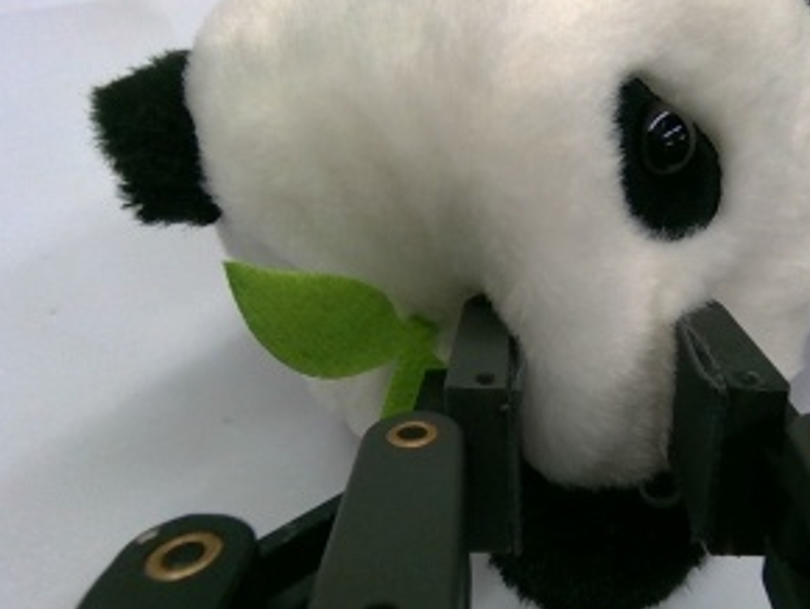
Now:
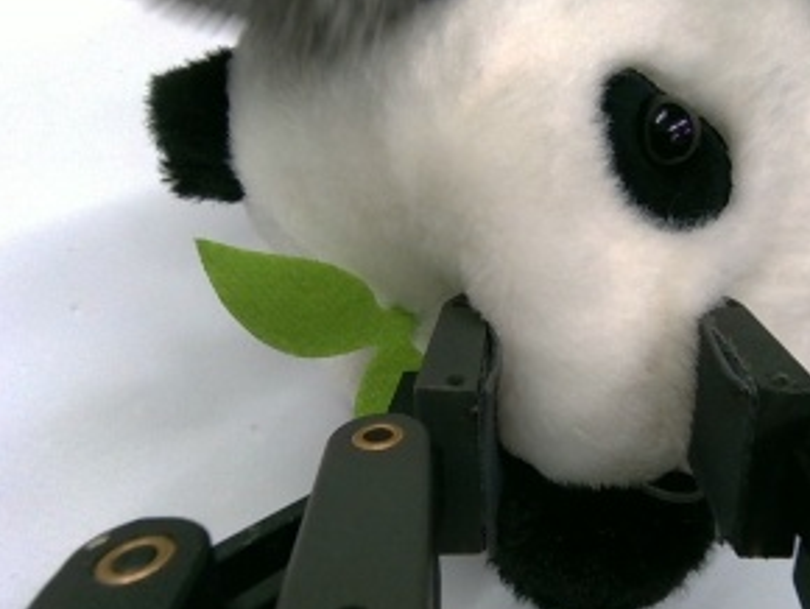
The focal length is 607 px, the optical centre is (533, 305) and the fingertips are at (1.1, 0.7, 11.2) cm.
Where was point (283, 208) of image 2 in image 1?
[277, 233]
